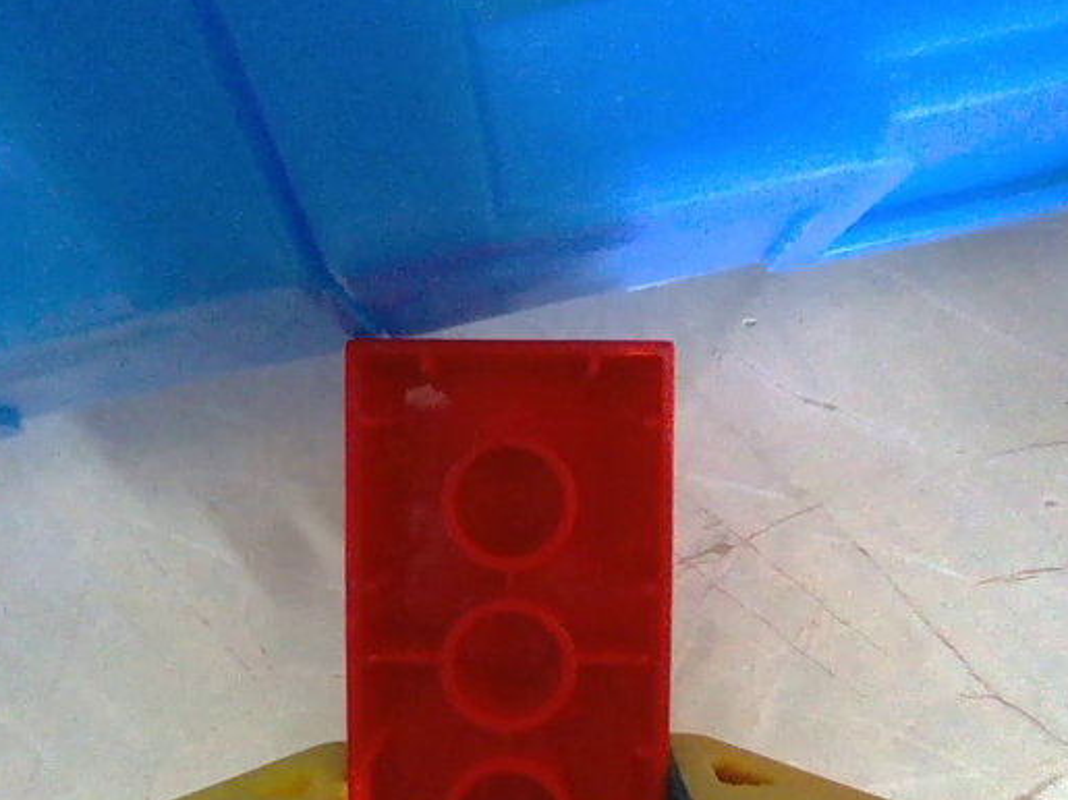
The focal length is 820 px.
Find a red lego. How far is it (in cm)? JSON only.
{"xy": [509, 600], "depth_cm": 8.0}
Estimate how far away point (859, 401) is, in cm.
11.0
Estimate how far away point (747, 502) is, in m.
0.110
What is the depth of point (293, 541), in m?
0.112
